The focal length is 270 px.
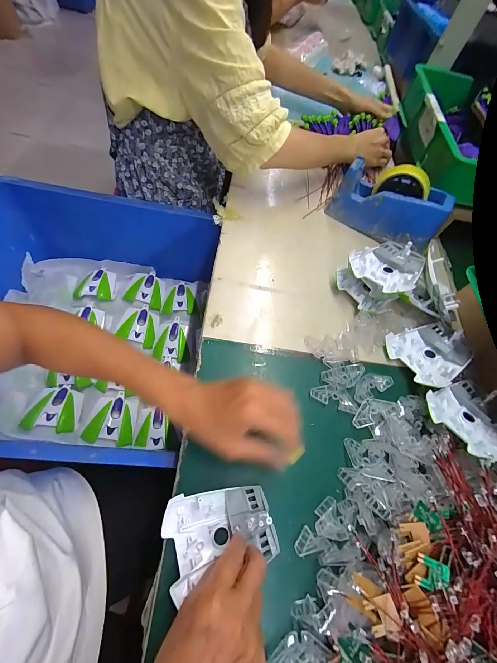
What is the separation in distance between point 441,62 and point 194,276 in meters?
0.743

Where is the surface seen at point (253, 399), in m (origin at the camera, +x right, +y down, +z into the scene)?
(0.005, 0.065, 0.264)

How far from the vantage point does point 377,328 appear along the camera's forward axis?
0.435 meters

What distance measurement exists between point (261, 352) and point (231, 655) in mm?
289

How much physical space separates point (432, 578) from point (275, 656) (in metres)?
0.162

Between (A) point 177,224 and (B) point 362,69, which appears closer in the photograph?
(A) point 177,224

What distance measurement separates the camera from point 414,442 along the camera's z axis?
35.1 centimetres

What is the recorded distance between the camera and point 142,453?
1.176 ft

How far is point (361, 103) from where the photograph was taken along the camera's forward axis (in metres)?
0.657

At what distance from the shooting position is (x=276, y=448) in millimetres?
279

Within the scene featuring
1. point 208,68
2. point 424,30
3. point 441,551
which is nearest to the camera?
point 441,551

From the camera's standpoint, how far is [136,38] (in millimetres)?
428

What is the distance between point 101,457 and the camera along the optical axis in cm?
34.7

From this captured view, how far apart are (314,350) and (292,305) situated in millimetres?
88

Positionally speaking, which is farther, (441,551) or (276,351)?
(276,351)

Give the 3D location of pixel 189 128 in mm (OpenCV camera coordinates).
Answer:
(-121, -413, 556)

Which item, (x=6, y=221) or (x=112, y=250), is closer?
(x=6, y=221)

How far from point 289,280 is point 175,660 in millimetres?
448

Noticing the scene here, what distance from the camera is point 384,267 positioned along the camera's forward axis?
444 mm

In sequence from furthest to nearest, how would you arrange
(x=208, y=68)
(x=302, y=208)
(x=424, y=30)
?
(x=424, y=30)
(x=302, y=208)
(x=208, y=68)

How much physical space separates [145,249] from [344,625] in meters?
0.727

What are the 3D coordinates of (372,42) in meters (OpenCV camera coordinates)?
(0.460, -1.066, 1.010)

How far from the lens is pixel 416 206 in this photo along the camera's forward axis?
46.8cm
